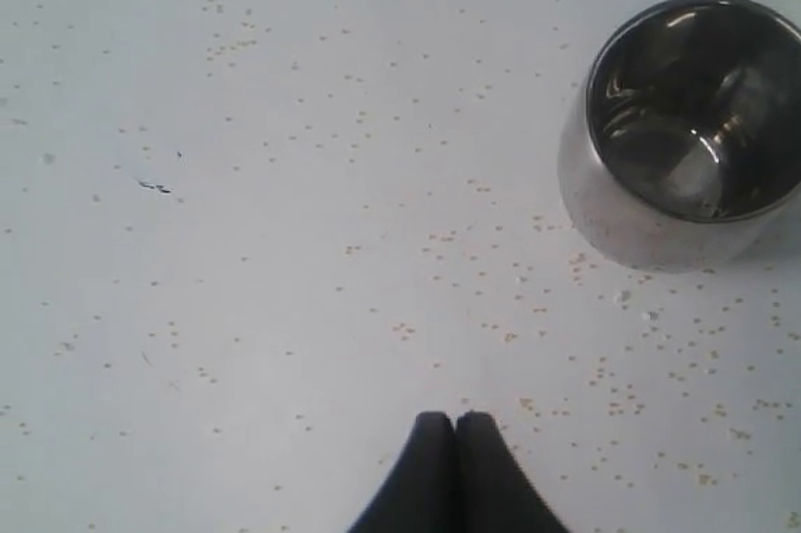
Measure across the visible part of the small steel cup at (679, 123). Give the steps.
Physical size ≈ 6.5 cm
Endpoints: (601, 52), (778, 212)
Size in the image = √((778 − 601)² + (212 − 52)²) = 239 px
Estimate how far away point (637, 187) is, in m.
0.261
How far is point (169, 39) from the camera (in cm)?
29.4
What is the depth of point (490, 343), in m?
0.263
